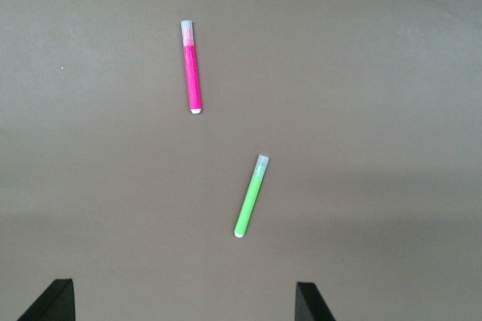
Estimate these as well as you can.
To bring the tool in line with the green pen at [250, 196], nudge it right.
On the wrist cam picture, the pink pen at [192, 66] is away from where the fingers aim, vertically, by 0.14 m up.
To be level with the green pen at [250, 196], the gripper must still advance 0.40 m.
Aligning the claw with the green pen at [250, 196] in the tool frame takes 0.07 m right and 0.05 m down.
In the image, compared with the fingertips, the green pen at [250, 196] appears higher.
